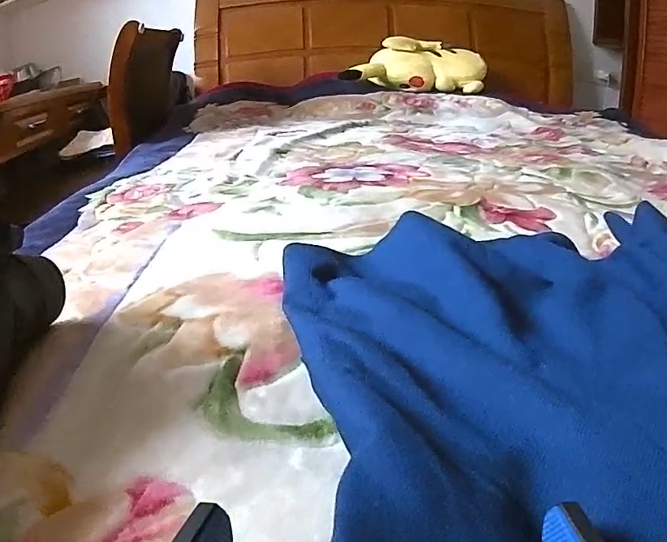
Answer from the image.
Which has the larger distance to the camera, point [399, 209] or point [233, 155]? Farther: point [233, 155]
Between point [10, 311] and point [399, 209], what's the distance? About 37.5 centimetres apart.
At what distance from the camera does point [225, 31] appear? Its depth is about 167.9 centimetres.
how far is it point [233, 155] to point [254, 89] It comes to 74.6 centimetres.
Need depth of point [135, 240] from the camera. Looks like 48.6 centimetres.
